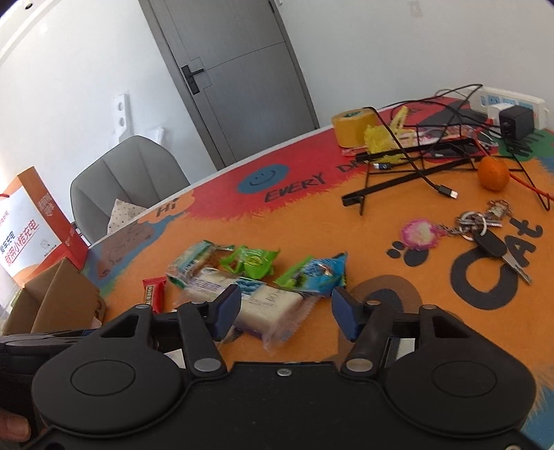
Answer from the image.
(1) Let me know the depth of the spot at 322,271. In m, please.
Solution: About 0.207 meters
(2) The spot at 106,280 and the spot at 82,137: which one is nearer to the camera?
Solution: The spot at 106,280
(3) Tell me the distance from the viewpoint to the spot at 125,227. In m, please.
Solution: About 0.527 meters
